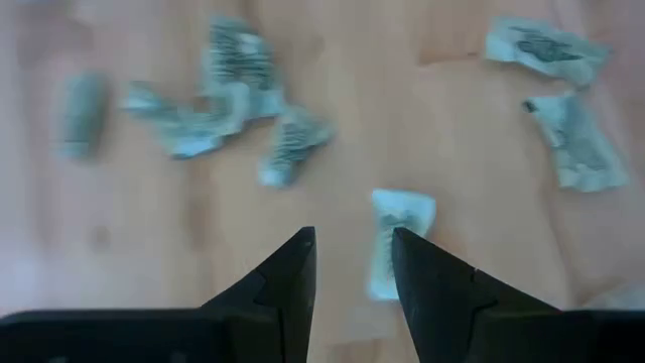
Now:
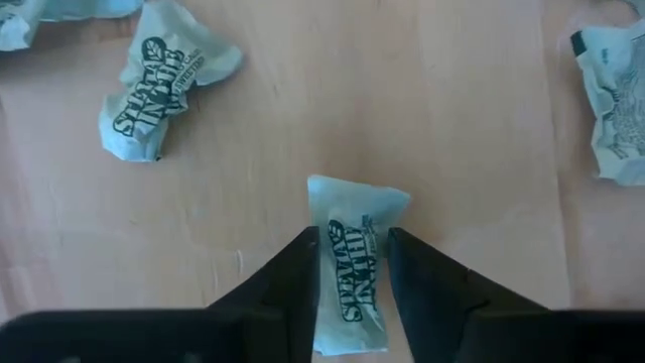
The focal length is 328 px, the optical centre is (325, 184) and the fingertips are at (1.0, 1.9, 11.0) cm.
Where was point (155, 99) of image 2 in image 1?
[291, 152]
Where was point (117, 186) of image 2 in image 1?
[265, 200]
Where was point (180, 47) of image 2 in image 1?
[304, 127]
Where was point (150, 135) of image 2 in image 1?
[287, 170]
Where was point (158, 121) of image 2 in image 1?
[291, 163]
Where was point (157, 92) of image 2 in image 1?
[292, 149]
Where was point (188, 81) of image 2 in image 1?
[307, 143]
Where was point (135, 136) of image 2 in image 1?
[280, 170]
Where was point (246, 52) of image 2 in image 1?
[336, 127]
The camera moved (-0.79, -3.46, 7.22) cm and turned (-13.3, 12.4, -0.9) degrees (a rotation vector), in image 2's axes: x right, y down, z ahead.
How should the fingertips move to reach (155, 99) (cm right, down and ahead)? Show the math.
Match in image 1: (291, 152)
Lens distortion: small
Corrected for the turn = (291, 152) rotated by (13.3, -12.4, 0.9) degrees = (213, 67)
Parallax in x = 213 - 155 = 58 px
Pixels from centre = 213 - 325 = -112 px
Depth = (focal length * move right - pixels from centre * move ahead) / parallax = (328 * (-0.79) - (-112) * 7.22) / 58 = (-259.12 - (-808.64)) / 58 = 549.52 / 58 = 9.5 cm
Right of the camera = (x - centre x) * depth / focal length = (155 - 325) * 9.5 / 328 = -4.9 cm
Down from the camera = (y - centre y) * depth / focal length = (99 - 184) * 9.5 / 328 = -2.5 cm
Offset = (right, down, depth) - fingertips = (-4.9, -2.5, 9.5) - (1.0, 1.9, 11.0) = (-5.9, -4.4, -1.5) cm
Between the fingers? no
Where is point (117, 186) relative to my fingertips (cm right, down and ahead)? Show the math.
Match in image 1: (265, 200)
Lens distortion: small
Corrected for the turn = (265, 200) rotated by (13.3, -12.4, 0.9) degrees = (186, 120)
Parallax in x = 186 - 117 = 69 px
Pixels from centre = 186 - 325 = -139 px
Depth = (focal length * move right - pixels from centre * move ahead) / parallax = (328 * (-0.79) - (-139) * 7.22) / 69 = (-259.12 - (-1003.58)) / 69 = 744.46 / 69 = 10.8 cm
Right of the camera = (x - centre x) * depth / focal length = (117 - 325) * 10.8 / 328 = -6.8 cm
Down from the camera = (y - centre y) * depth / focal length = (186 - 184) * 10.8 / 328 = 0.1 cm
Offset = (right, down, depth) - fingertips = (-6.8, 0.1, 10.8) - (1.0, 1.9, 11.0) = (-7.8, -1.8, -0.2) cm
Between the fingers? no
